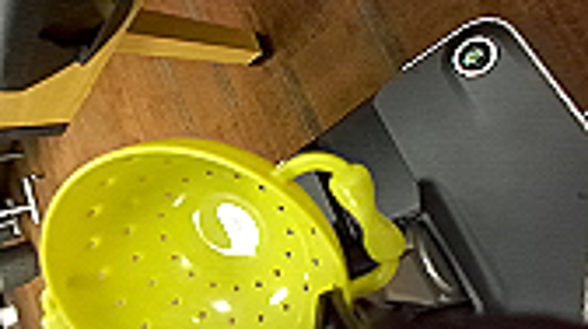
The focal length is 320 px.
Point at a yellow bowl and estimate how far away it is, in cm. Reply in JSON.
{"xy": [183, 246], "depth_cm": 16.7}
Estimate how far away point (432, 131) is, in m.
0.513
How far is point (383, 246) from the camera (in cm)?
15.1
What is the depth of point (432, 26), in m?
0.751
